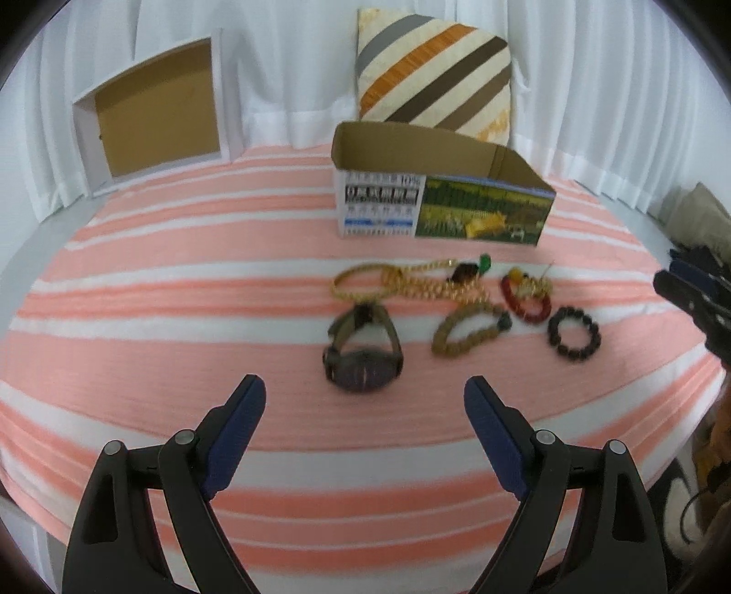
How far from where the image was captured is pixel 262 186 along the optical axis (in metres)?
0.409

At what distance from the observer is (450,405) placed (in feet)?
0.589

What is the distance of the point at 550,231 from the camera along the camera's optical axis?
378mm

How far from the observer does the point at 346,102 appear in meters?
0.531

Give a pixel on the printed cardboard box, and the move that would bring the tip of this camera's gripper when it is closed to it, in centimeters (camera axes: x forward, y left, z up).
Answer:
[438,201], offset (15.2, -8.2, 14.4)

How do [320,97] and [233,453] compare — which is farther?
[320,97]

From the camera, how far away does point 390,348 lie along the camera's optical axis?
0.211 m

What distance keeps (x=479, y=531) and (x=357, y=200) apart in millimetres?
302

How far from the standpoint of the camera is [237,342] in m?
0.205

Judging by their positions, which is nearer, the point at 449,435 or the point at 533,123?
the point at 449,435

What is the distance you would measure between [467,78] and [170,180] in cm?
68.8

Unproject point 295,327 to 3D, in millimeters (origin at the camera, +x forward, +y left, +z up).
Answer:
(220, 54, -20)

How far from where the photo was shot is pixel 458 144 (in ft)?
1.325

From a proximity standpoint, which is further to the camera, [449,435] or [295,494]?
[449,435]

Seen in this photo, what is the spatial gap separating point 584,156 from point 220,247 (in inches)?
40.19

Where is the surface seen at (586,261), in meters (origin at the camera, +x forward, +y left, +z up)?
(0.330, -0.345, 0.063)

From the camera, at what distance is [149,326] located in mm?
207

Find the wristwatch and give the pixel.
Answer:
(363, 352)

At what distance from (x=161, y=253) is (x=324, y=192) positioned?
247mm
